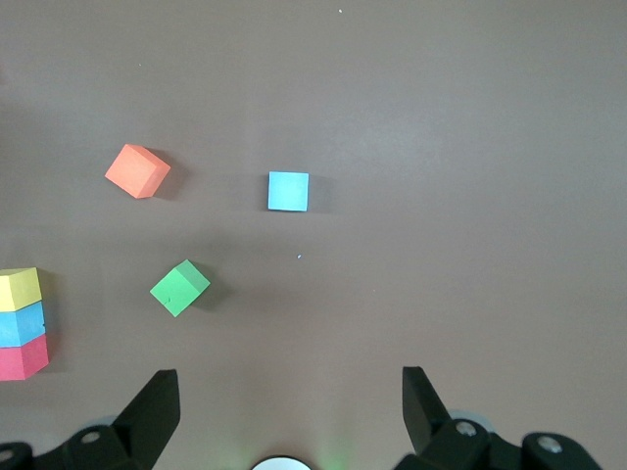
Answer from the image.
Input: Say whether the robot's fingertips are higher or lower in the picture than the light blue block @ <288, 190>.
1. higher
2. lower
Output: 2
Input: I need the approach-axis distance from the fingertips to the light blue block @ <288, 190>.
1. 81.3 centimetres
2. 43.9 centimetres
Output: 2
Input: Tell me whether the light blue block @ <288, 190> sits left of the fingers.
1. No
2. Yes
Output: 2
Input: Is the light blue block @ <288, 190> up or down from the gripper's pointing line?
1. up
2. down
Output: 1
